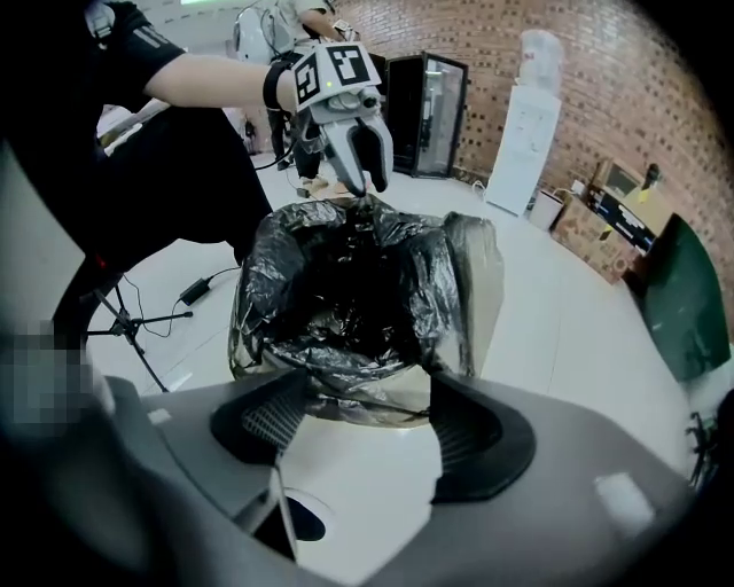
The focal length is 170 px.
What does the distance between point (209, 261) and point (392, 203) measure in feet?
3.464

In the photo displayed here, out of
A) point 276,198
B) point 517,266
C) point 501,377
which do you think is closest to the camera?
point 501,377

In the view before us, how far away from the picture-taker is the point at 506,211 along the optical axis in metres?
1.011

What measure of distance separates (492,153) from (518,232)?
2.996ft

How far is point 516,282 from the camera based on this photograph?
559 millimetres

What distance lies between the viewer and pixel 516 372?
35.3 centimetres

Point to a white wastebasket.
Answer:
[485,287]

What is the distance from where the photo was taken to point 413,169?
1.369 metres

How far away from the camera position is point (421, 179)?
137.6 centimetres

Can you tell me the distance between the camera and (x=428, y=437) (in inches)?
11.21

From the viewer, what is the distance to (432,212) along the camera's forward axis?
0.911 m

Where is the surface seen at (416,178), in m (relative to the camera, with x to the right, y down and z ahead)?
(0.461, -0.998, 1.403)

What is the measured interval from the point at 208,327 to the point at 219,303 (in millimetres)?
99

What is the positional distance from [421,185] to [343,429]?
1.569 meters

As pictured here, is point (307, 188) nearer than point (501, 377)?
No

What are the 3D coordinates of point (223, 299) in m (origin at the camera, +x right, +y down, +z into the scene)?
(-0.519, 0.046, 0.522)

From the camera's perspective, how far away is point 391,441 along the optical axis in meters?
0.285

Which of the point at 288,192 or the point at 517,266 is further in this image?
the point at 288,192
